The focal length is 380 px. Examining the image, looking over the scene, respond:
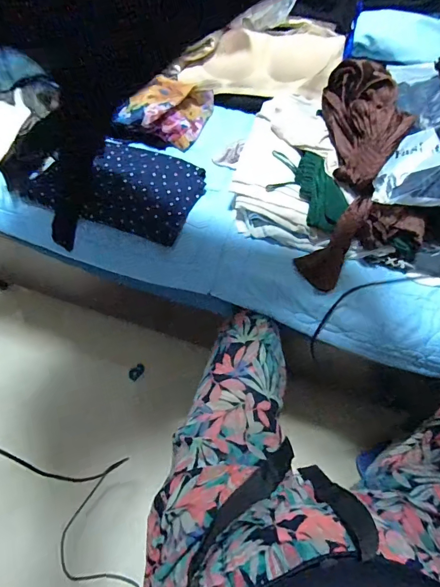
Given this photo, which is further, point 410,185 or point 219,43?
point 219,43

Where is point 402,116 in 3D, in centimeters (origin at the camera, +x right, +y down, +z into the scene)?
(28.7, -27.8, 57.8)

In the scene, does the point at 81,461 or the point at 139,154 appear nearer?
the point at 139,154

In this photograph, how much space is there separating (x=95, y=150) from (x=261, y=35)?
400mm

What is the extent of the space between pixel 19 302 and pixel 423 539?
3.609ft

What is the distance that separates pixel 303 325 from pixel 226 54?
561mm

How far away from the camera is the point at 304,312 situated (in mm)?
622

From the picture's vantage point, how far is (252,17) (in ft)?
2.441

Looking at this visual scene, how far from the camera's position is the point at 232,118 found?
2.519 feet

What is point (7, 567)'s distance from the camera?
89.5cm

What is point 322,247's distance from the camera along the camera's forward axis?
61.2 cm

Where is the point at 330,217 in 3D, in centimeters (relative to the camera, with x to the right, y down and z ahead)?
(17.8, -12.3, 60.4)

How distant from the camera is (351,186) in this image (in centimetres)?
60.0

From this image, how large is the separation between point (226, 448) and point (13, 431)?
0.860 m

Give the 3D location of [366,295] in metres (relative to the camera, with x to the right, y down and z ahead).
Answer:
(0.235, 0.003, 0.602)

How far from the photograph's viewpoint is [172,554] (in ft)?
1.426

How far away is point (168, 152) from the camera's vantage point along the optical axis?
0.734 metres

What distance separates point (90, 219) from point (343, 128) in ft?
1.517

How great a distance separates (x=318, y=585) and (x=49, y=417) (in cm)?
99.2

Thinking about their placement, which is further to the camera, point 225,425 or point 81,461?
point 81,461

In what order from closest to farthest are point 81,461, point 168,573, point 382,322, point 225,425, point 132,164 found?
point 168,573, point 225,425, point 382,322, point 132,164, point 81,461

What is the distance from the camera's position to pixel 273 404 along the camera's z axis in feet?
1.808

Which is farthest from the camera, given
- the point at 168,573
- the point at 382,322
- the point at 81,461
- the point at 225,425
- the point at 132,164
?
the point at 81,461
